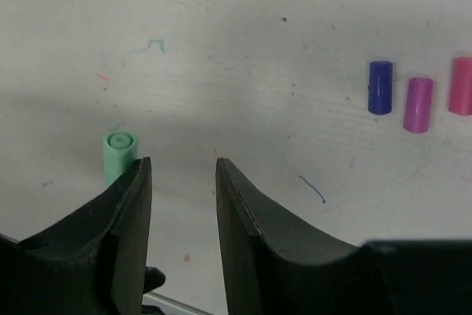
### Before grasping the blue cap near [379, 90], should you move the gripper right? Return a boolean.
True

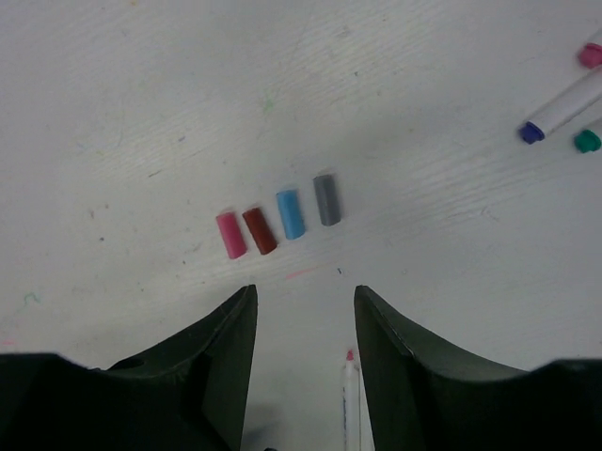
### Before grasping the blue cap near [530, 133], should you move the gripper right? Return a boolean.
True

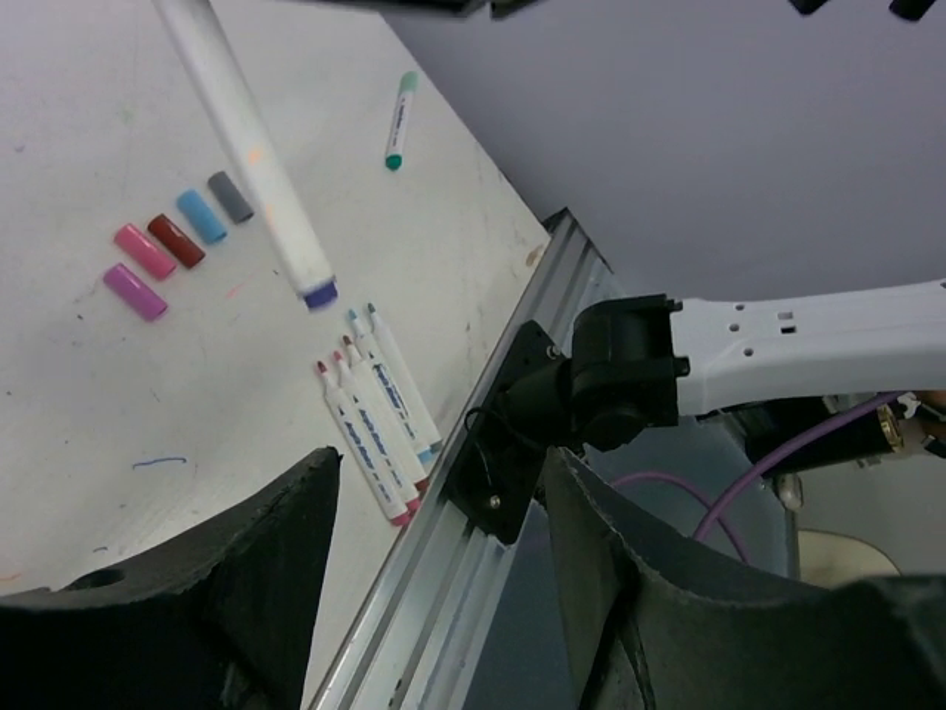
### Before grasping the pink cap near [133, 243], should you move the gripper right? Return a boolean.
False

